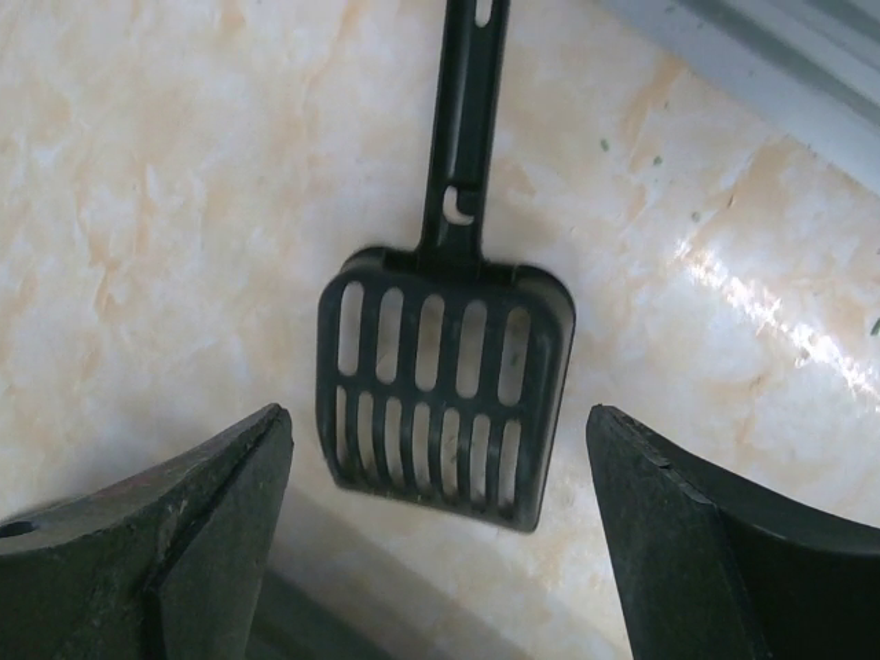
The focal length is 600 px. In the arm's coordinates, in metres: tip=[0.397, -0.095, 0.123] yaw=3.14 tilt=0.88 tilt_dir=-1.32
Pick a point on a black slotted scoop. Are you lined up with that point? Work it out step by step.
Black slotted scoop: pixel (447, 326)
Going straight down, the gripper lands at: (498, 386)
Gap right in the picture ≈ -0.018 m
Gap up in the picture ≈ 0.022 m
Picture right, in the arm's axes = (cos(yaw), sin(yaw)) = (cos(3.14), sin(3.14)) = (-1.000, 0.002)
Picture up, in the arm's axes = (-sin(yaw), cos(yaw)) = (-0.002, -1.000)
Move = gap right · picture right + gap up · picture up = -0.018 · (-1.000, 0.002) + 0.022 · (-0.002, -1.000) = (0.018, -0.022) m
New position = tip + move = (0.397, -0.095) + (0.018, -0.022) = (0.415, -0.117) m
Distance to move = √(0.018² + (-0.022)²) = 0.028 m
Lined up (within 0.02 m)? 0.028 ≥ 0.02, so no
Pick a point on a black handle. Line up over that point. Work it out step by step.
Black handle: pixel (472, 41)
Going straight down, the gripper lands at: (498, 386)
Gap right in the picture ≈ -0.009 m
Gap up in the picture ≈ 0.122 m
Picture right, in the arm's axes = (cos(yaw), sin(yaw)) = (cos(3.14), sin(3.14)) = (-1.000, 0.002)
Picture up, in the arm's axes = (-sin(yaw), cos(yaw)) = (-0.002, -1.000)
Move = gap right · picture right + gap up · picture up = -0.009 · (-1.000, 0.002) + 0.122 · (-0.002, -1.000) = (0.009, -0.122) m
New position = tip + move = (0.397, -0.095) + (0.009, -0.122) = (0.406, -0.217) m
Distance to move = √(0.009² + (-0.122)²) = 0.122 m
Lined up to begin with (within 0.02 m)? 0.122 ≥ 0.02, so no
